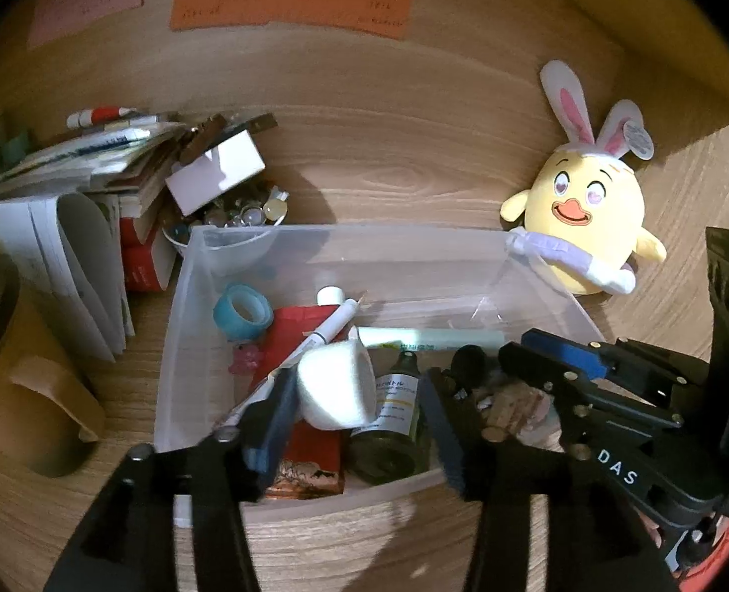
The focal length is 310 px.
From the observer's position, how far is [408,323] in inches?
9.80

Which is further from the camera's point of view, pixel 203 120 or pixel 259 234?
pixel 203 120

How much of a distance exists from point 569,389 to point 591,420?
0.088 feet

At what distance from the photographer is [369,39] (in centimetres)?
20.0

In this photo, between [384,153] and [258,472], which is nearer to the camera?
[258,472]

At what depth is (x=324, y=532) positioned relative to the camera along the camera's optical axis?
127mm

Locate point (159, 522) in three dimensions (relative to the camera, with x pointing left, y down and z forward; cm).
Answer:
(4.8, 5.3, 4.4)

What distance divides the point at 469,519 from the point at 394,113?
13.29 inches

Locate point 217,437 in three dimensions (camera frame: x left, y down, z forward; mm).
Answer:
(42, 40, 73)

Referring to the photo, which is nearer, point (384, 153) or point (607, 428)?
point (607, 428)

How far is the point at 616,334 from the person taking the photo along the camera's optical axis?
289 mm

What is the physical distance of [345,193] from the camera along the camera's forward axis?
1.023ft

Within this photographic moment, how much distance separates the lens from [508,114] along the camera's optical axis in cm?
27.8

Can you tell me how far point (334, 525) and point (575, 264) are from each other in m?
0.299

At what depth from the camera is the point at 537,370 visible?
137 mm

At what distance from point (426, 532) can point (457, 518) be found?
2.1 cm

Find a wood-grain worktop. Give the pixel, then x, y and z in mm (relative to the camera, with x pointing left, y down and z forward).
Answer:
(411, 141), at (-49, -160, 286)

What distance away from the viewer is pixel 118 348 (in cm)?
16.8
